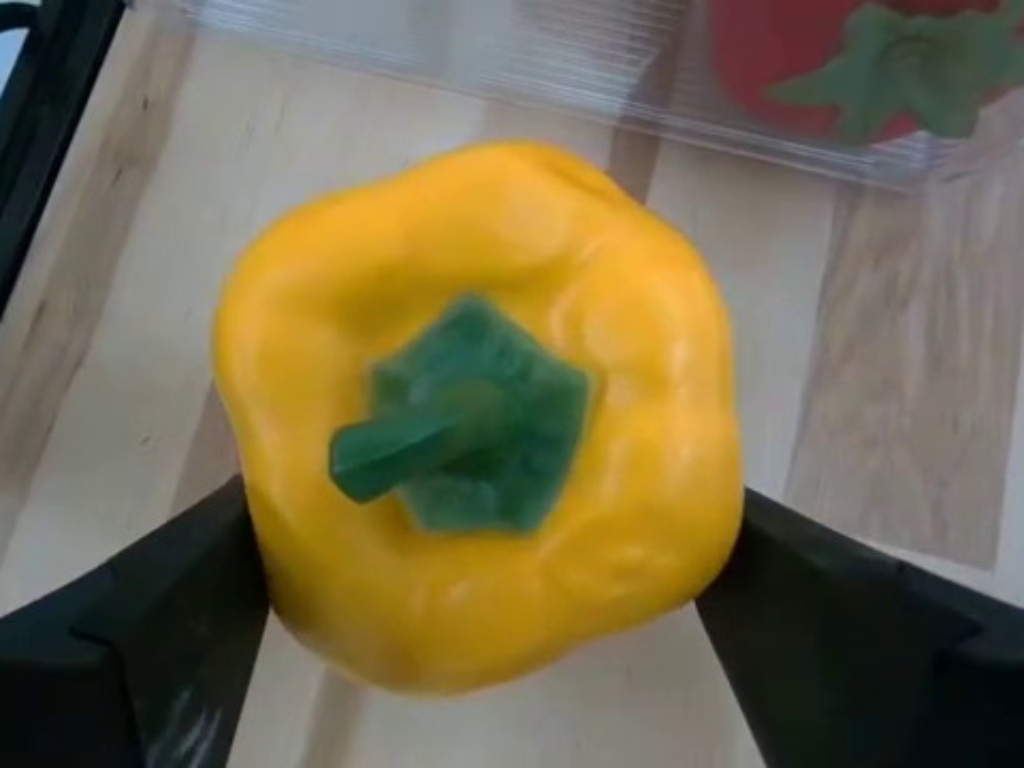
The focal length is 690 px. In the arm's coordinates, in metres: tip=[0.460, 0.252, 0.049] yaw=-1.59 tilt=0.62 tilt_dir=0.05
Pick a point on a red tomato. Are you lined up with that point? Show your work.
Red tomato: at (777, 35)
Spot straight below the gripper: (483, 507)
Offset right in the picture: about 0.060 m
Offset up in the picture: about 0.091 m
Picture right, in the arm's axes = (cos(yaw), sin(yaw)) = (cos(-1.59), sin(-1.59)) = (-0.019, -1.000)
Picture up, in the arm's axes = (-sin(yaw), cos(yaw)) = (1.000, -0.019)
Move = offset right * picture right + offset up * picture up = 0.060 * (-0.019, -1.000) + 0.091 * (1.000, -0.019) = (0.090, -0.062) m
New position = tip + move = (0.460, 0.252) + (0.090, -0.062) = (0.550, 0.190) m
Distance to move = sqrt(0.090^2 + (-0.062)^2) = 0.109 m
Lined up (within 0.02 m)? 0.109 >= 0.02, so no
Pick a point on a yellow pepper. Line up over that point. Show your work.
Yellow pepper: at (474, 359)
Spot straight below the gripper: (483, 507)
Offset right in the picture: about -0.001 m
Offset up in the picture: about 0.014 m
Picture right, in the arm's axes = (cos(yaw), sin(yaw)) = (cos(-1.59), sin(-1.59)) = (-0.019, -1.000)
Picture up, in the arm's axes = (-sin(yaw), cos(yaw)) = (1.000, -0.019)
Move = offset right * picture right + offset up * picture up = -0.001 * (-0.019, -1.000) + 0.014 * (1.000, -0.019) = (0.014, 0.001) m
New position = tip + move = (0.460, 0.252) + (0.014, 0.001) = (0.474, 0.253) m
Distance to move = sqrt(0.014^2 + 0.001^2) = 0.014 m
Lined up already (within 0.02 m)? 0.014 < 0.02, so yes
